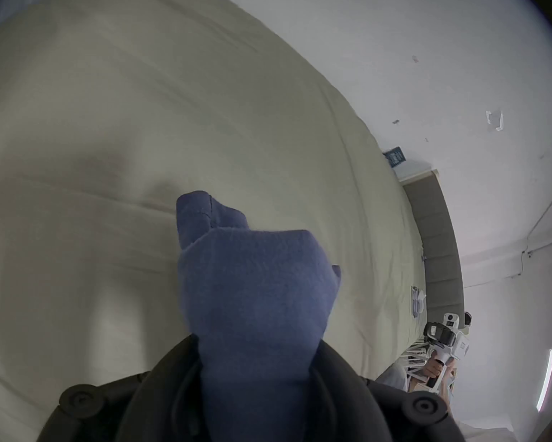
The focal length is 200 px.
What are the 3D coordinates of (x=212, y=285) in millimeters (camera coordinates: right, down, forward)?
(-24, 25, 73)

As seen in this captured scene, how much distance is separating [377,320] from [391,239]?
1.062 ft

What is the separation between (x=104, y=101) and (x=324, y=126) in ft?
1.345

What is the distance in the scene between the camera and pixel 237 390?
5.9 cm

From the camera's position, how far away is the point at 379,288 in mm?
406

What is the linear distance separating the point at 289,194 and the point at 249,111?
0.385 ft

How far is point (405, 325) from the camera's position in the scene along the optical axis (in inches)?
23.72

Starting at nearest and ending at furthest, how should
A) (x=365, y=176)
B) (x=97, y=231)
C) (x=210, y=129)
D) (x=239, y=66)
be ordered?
(x=97, y=231) → (x=210, y=129) → (x=239, y=66) → (x=365, y=176)

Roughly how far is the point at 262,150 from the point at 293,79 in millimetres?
309

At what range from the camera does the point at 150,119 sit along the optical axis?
0.134 metres

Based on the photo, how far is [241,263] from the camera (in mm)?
76

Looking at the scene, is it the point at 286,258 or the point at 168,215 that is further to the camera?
the point at 168,215

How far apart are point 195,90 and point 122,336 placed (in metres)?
0.228

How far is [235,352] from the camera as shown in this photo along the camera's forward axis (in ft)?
0.216

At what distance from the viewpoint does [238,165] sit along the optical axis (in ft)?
0.625

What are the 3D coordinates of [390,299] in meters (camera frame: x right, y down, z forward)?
(0.307, 0.199, 0.460)

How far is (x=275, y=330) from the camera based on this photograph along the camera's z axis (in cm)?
6.9

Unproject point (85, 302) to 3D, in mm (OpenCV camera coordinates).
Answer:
(-105, 43, 73)

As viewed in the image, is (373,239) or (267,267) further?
(373,239)

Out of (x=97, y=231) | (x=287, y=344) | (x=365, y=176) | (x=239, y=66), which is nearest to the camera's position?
(x=287, y=344)

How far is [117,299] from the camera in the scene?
8.7 centimetres

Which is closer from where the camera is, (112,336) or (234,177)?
(112,336)

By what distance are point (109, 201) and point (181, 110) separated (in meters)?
0.110
